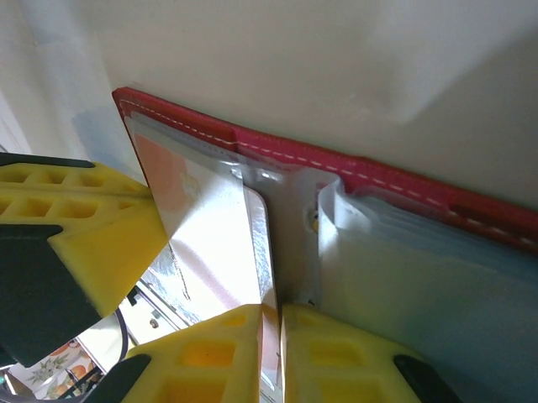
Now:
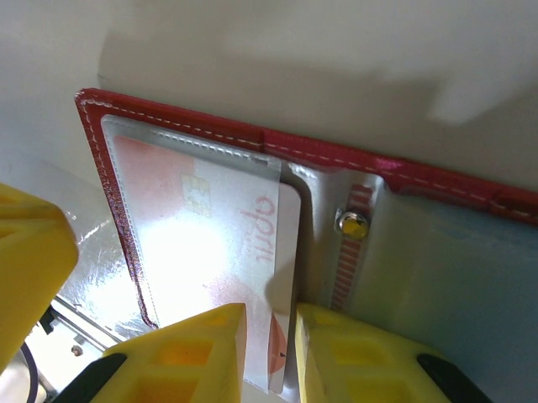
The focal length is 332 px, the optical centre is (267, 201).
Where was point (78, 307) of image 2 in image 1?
[151, 286]
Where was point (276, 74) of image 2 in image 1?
[249, 71]
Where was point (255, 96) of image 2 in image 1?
[236, 94]
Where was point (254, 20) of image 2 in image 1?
[222, 19]
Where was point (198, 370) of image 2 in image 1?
on the gripper
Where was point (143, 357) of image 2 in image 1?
on the gripper
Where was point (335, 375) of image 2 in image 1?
on the gripper
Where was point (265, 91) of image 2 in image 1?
[243, 89]
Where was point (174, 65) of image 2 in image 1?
[172, 67]
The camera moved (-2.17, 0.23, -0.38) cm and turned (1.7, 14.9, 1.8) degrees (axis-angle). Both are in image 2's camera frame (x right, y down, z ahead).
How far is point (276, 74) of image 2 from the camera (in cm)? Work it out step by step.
Same point in image 1: (249, 71)
Lens distortion: small
Without the rotation = (249, 71) rotated by (-1.7, -14.9, -1.8) degrees = (156, 78)
Disparity in x = 156 − 276 = -120 px
Pixels from centre = 156 − 267 = -111 px
Depth = (focal length × move right − pixels from centre × move ahead) ÷ disparity = (332 × (-2.17) − (-111) × (-0.38)) ÷ (-120) = (-720.44 − 42.18) ÷ (-120) = -762.62 ÷ (-120) = 6.4 cm
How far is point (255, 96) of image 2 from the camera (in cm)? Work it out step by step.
Same point in image 1: (236, 94)
Lens distortion: small
Without the rotation = (236, 94) rotated by (-1.7, -14.9, -1.8) degrees = (142, 101)
Disparity in x = 142 − 255 = -113 px
Pixels from centre = 142 − 267 = -125 px
Depth = (focal length × move right − pixels from centre × move ahead) ÷ disparity = (332 × (-2.17) − (-125) × (-0.38)) ÷ (-113) = (-720.44 − 47.5) ÷ (-113) = -767.94 ÷ (-113) = 6.8 cm
